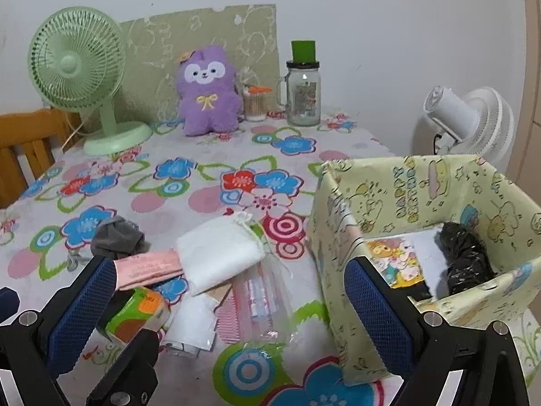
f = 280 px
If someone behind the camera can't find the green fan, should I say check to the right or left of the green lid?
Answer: Left
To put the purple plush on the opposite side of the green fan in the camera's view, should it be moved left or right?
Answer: Left
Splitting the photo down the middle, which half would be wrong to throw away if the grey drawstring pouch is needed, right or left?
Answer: Left
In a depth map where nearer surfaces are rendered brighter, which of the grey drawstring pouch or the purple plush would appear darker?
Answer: The purple plush
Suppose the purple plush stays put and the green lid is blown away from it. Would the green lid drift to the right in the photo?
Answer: Yes
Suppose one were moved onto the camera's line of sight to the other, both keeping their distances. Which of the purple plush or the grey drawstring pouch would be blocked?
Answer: The purple plush
